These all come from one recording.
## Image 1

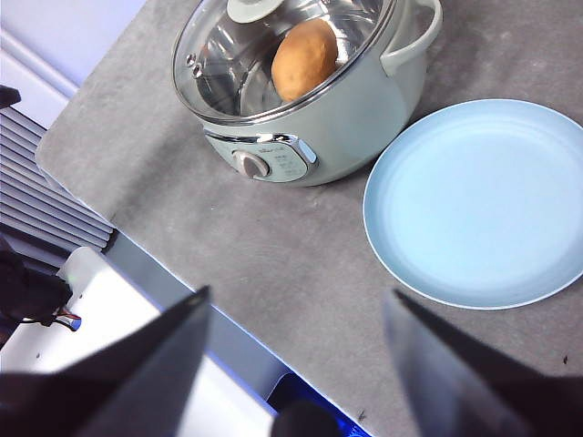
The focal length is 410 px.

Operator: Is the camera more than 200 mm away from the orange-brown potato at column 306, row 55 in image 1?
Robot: yep
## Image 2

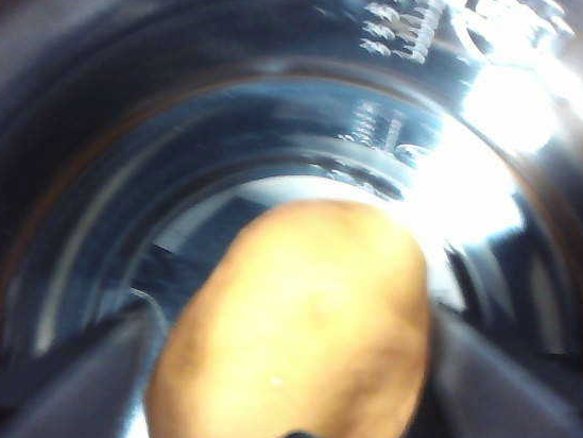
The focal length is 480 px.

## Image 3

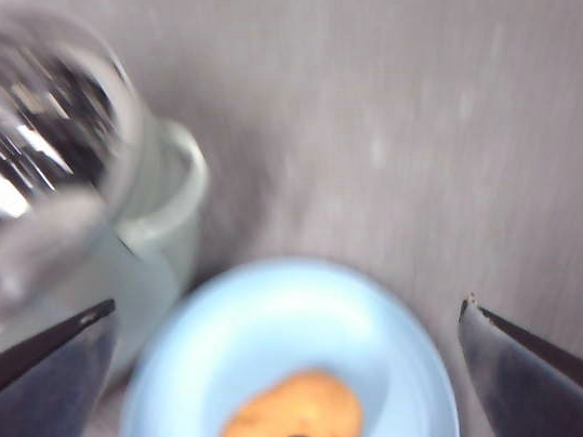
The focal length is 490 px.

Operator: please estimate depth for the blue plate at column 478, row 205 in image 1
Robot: 374 mm
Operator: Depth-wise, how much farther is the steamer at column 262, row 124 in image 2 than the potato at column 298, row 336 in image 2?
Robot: 64 mm
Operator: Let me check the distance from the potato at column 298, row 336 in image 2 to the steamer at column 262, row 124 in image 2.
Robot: 84 mm
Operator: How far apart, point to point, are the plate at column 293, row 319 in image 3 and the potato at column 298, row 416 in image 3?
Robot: 89 mm
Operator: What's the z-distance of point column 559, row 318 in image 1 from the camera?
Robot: 316 mm
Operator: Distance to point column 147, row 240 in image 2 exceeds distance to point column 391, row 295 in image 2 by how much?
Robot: 67 mm
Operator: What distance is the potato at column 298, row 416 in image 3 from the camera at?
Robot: 255 mm
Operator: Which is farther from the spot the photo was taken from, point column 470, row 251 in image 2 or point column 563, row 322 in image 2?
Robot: point column 470, row 251 in image 2
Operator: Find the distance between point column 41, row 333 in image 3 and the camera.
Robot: 105 mm
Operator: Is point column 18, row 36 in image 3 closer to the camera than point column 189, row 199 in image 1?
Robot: yep
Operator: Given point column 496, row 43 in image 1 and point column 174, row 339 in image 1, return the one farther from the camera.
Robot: point column 496, row 43 in image 1
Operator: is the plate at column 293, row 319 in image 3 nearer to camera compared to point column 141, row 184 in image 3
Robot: nope
